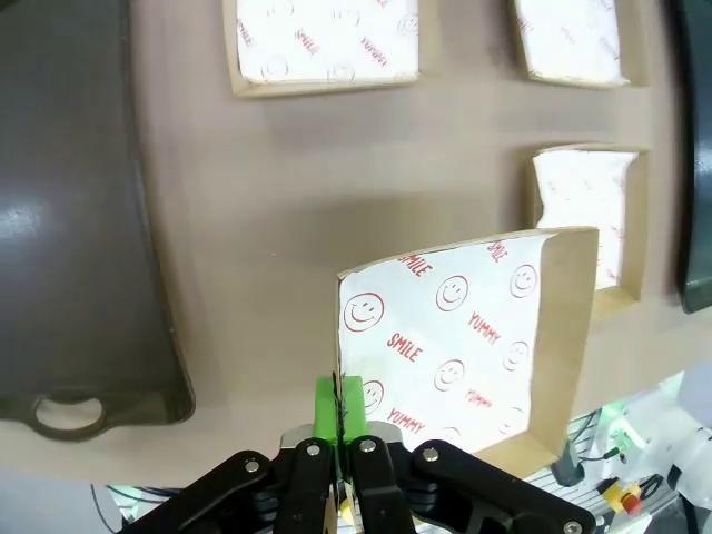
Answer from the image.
In this image, the depth of the surface at (150, 292) is roughly 11 in.
Between the surface at (638, 453) and the surface at (219, 251), the greater distance from the camera belongs to the surface at (638, 453).
The surface at (434, 71) is at a depth of 10 in.
The surface at (38, 168) and the surface at (219, 251) are 6 in apart.
Measured point to point, the surface at (638, 453) and the surface at (150, 292) are 30 in apart.
